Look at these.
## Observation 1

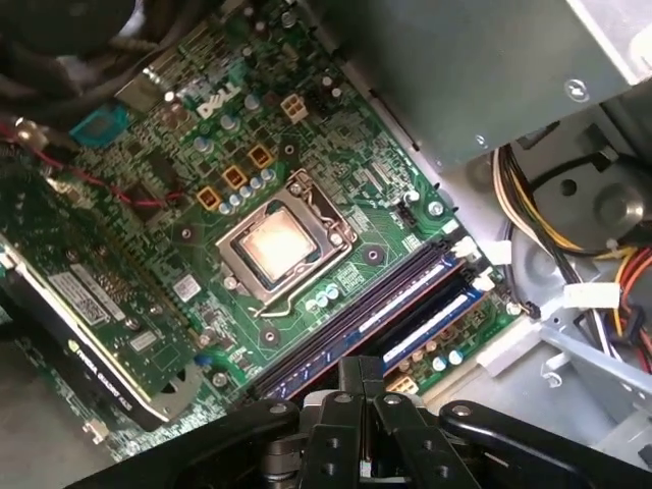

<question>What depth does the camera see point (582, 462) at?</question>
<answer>8.3 cm</answer>
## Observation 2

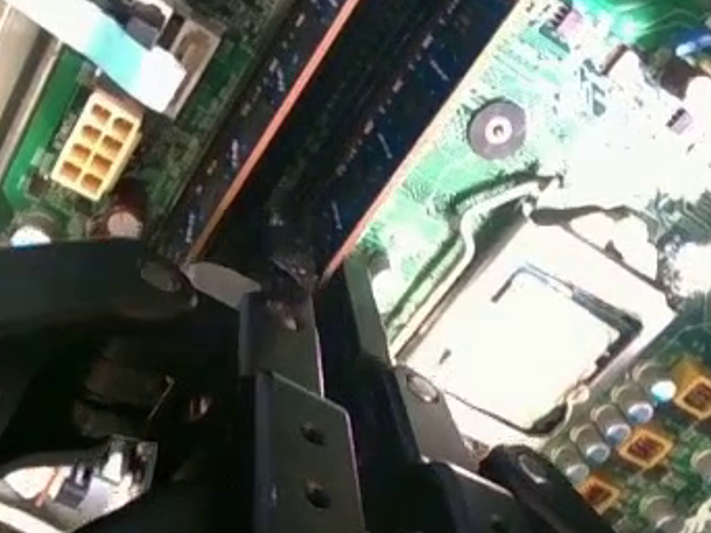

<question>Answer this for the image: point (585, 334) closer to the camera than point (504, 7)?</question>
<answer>no</answer>
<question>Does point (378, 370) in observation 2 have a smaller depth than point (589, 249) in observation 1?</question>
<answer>yes</answer>
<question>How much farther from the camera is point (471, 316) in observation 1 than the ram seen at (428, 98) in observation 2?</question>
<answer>9.0 cm</answer>
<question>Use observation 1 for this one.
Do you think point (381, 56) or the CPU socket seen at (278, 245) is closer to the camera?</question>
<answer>point (381, 56)</answer>
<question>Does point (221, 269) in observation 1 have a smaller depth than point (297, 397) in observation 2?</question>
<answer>no</answer>
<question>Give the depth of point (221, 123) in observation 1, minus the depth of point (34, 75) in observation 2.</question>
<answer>5.3 cm</answer>
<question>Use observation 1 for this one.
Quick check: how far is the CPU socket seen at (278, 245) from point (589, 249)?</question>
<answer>18.2 cm</answer>
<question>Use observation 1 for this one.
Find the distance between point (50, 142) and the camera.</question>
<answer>20.3 cm</answer>
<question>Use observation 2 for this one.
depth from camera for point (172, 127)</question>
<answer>15.4 cm</answer>
